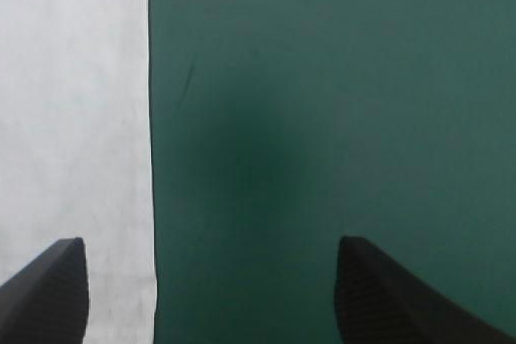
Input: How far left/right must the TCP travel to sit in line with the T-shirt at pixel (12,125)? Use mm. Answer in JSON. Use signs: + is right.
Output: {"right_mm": -107}
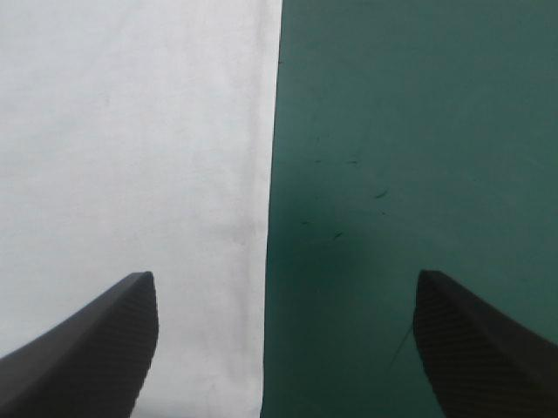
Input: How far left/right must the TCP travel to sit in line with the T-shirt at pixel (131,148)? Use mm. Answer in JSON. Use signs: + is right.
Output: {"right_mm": -83}
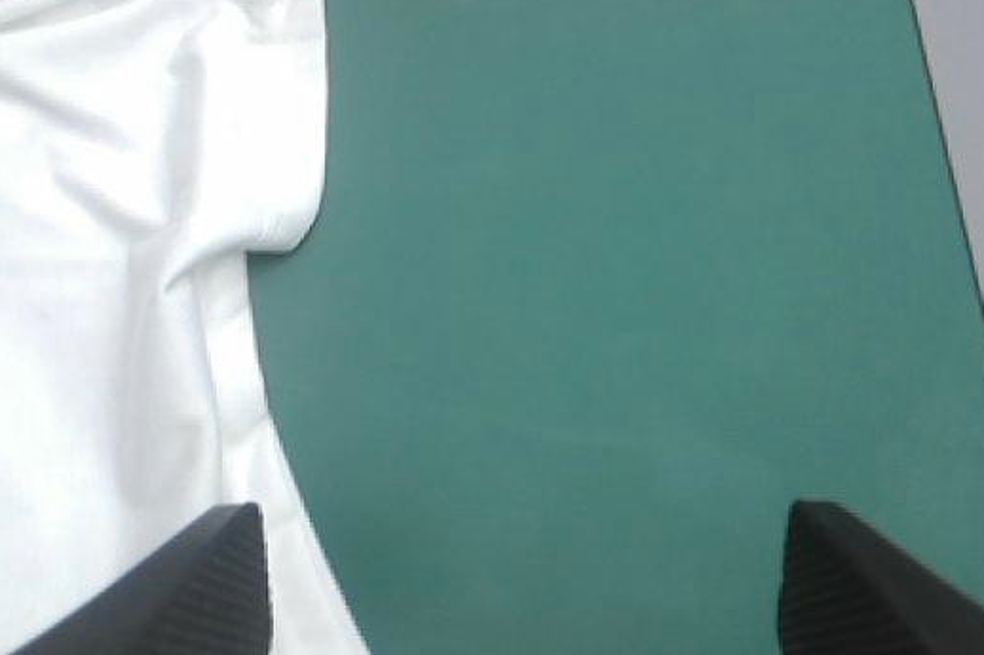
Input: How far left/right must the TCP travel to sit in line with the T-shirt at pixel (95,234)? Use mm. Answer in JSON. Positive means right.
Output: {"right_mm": -149}
